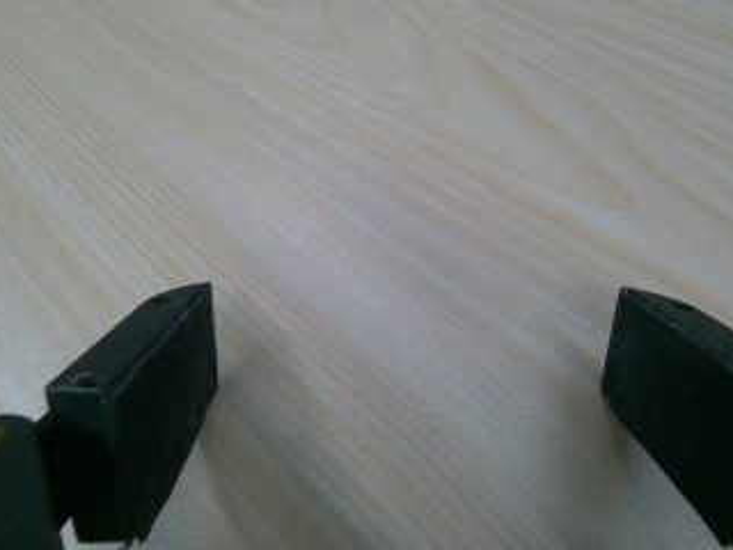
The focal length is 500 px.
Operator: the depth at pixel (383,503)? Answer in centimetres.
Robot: 9.2 cm
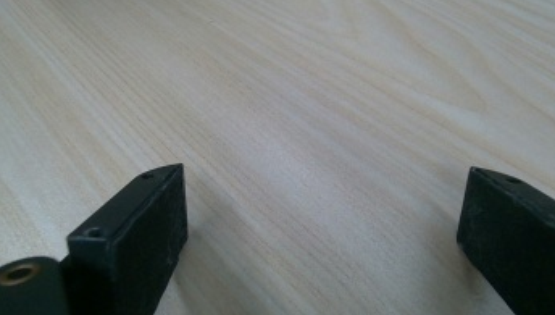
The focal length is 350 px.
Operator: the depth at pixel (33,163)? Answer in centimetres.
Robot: 11.7 cm
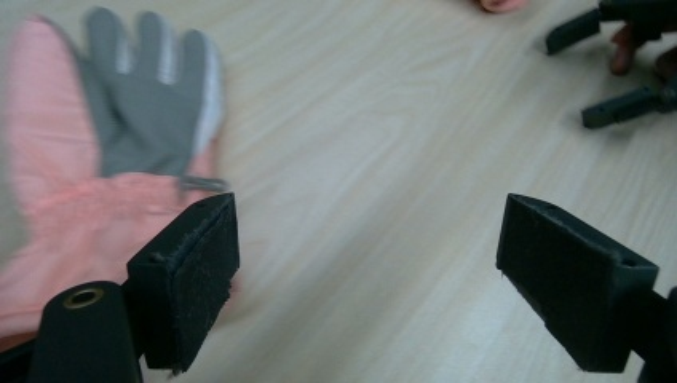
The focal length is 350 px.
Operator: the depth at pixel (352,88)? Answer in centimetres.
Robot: 26.2 cm
